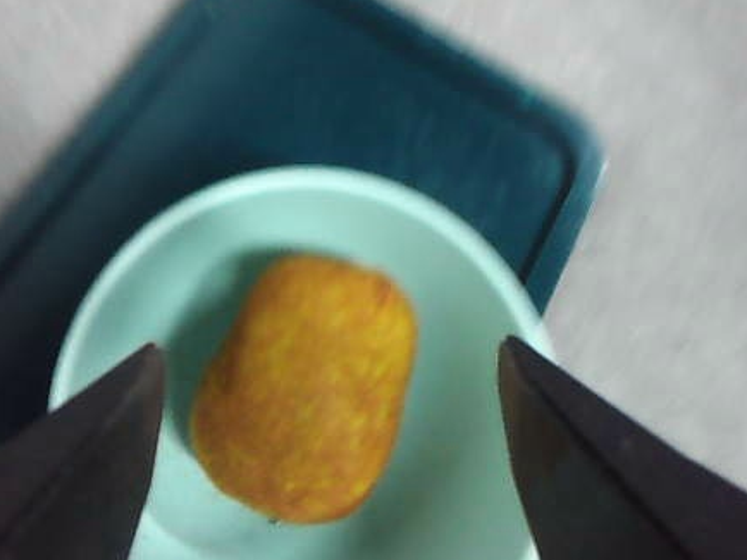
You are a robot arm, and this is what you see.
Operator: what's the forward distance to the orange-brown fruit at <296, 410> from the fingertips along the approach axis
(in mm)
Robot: 57 mm
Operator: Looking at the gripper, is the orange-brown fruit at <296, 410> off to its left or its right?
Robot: left
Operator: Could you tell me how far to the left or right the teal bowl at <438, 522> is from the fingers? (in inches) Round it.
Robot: right by 1 in
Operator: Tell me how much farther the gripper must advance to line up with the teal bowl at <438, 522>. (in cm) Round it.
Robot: 6 cm
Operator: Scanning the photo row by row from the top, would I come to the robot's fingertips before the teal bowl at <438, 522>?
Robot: yes
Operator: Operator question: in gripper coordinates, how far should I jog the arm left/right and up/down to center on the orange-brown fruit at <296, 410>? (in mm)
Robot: left by 10 mm and down by 52 mm
